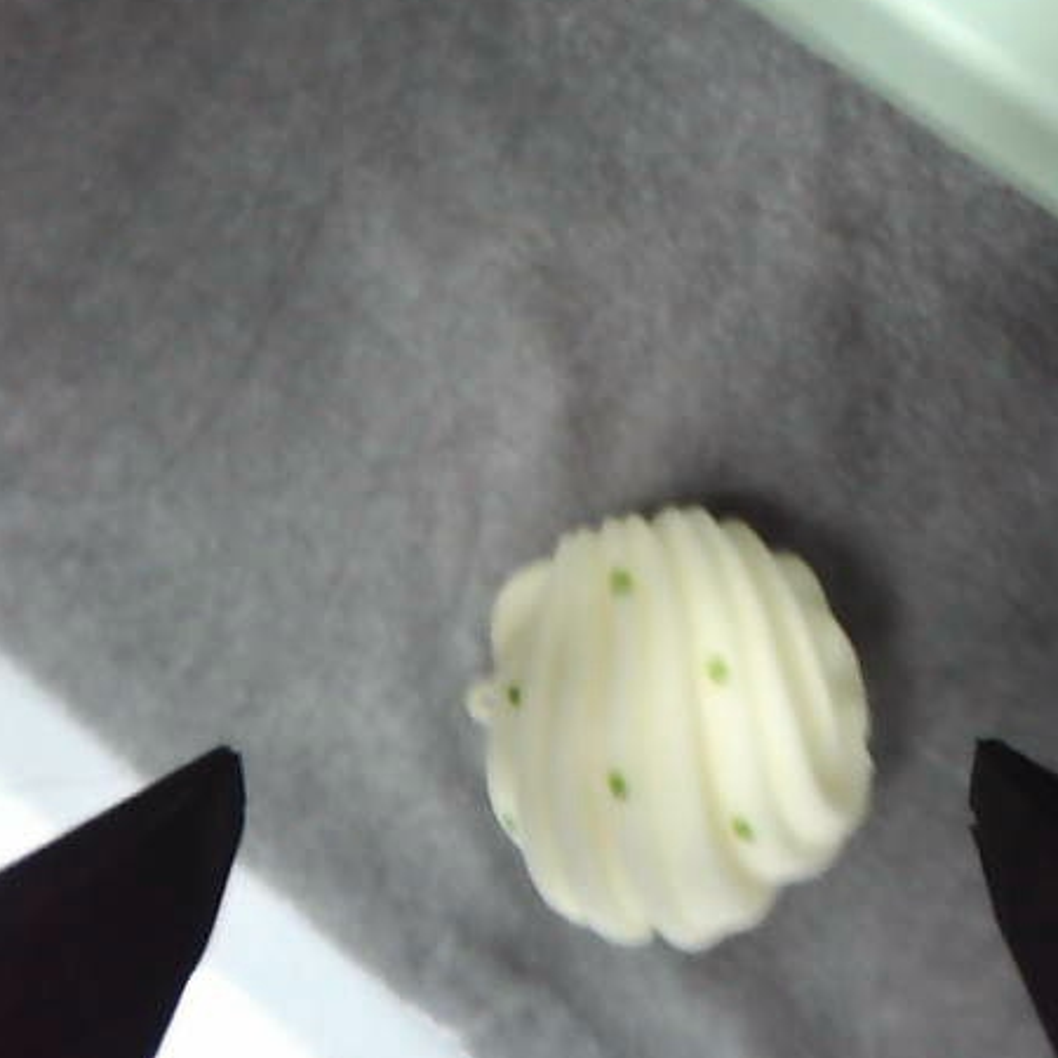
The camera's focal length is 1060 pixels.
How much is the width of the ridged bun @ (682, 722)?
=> 2 inches
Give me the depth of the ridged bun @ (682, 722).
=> 5 inches
